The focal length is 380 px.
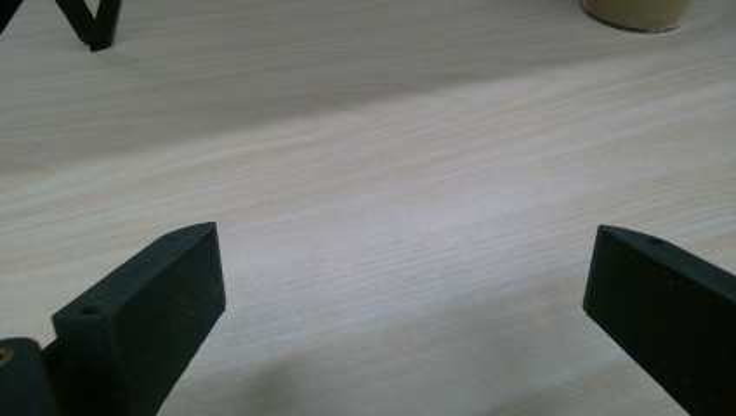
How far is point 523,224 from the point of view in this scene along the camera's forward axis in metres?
0.191

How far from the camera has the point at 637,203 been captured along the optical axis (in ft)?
0.661

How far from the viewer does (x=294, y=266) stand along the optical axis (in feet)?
0.572

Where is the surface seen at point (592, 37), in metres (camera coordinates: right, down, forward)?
(0.193, -0.147, 0.321)

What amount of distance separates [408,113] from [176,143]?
0.479 ft

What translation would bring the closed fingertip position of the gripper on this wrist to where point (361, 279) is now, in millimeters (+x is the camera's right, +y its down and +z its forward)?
(-12, 25, 57)

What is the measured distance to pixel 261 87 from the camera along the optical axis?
0.265 m

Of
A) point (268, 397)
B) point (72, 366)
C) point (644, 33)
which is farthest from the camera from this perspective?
point (644, 33)

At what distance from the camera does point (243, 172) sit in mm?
211

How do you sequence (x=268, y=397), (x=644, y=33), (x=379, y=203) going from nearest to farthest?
(x=268, y=397) < (x=379, y=203) < (x=644, y=33)

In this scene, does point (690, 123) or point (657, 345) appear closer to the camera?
point (657, 345)

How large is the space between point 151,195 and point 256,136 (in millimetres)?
67

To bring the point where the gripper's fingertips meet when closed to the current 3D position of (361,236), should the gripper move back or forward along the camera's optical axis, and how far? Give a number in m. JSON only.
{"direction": "forward", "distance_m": 0.072}

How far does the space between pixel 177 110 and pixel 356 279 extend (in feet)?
0.562

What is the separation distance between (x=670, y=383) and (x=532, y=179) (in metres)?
0.151

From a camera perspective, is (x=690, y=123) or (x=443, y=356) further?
(x=690, y=123)

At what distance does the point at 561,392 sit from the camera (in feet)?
0.464

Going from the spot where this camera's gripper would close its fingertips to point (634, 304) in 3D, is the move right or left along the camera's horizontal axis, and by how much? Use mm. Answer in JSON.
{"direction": "right", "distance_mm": 49}

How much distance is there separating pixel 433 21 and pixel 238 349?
31.1cm

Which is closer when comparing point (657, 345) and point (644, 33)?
point (657, 345)

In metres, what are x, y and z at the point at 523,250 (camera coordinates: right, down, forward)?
(0.075, 0.020, 0.182)

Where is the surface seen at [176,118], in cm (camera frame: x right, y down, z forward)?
(-12.3, -5.8, 24.0)

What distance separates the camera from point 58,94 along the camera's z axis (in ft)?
0.840

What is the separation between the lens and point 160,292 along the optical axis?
0.229 ft

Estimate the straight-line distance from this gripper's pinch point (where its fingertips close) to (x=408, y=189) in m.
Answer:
0.094

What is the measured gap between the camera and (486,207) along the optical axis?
0.198m

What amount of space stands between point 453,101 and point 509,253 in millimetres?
126
